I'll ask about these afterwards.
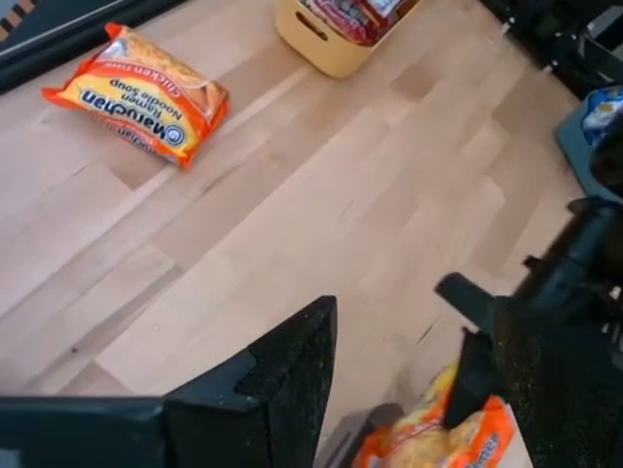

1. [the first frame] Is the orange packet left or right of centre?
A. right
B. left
B
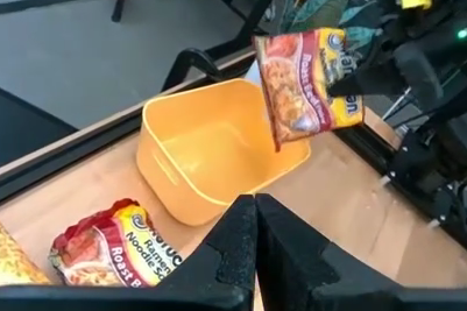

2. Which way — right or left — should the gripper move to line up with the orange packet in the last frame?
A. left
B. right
B
